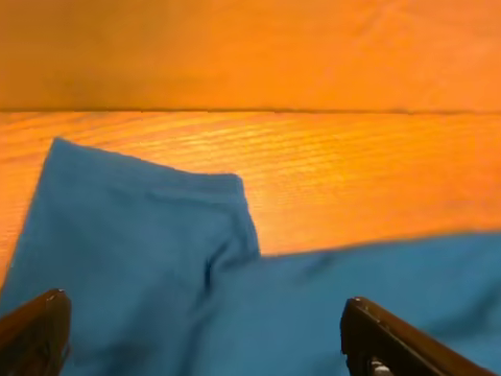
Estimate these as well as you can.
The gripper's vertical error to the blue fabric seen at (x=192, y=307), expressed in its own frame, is 5 inches down.
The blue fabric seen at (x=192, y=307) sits 7 inches from the gripper's fingertips.
